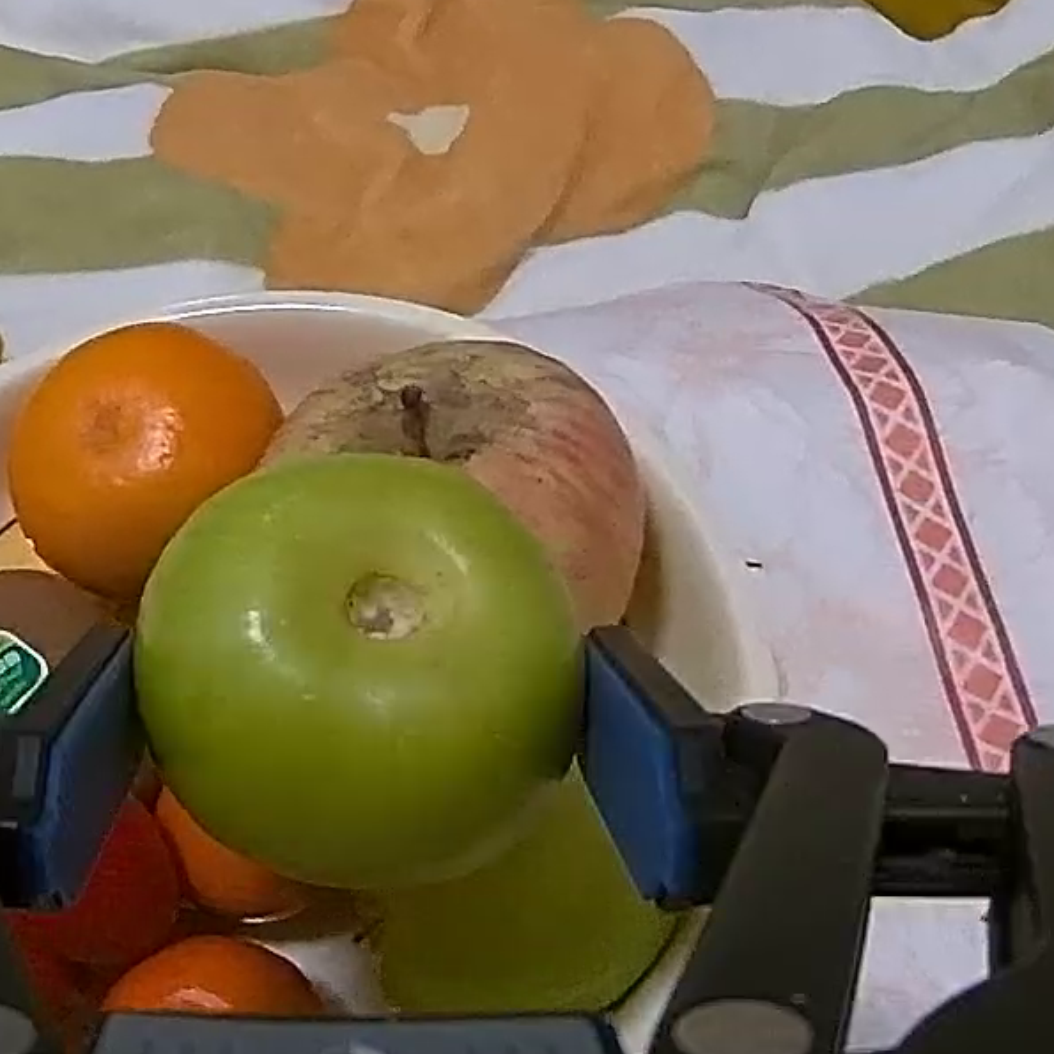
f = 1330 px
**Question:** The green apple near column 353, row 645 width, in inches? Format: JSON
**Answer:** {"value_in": 1.7}

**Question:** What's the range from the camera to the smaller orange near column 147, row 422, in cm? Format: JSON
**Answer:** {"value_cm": 25.7}

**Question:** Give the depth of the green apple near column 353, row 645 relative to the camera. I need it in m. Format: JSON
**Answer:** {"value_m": 0.122}

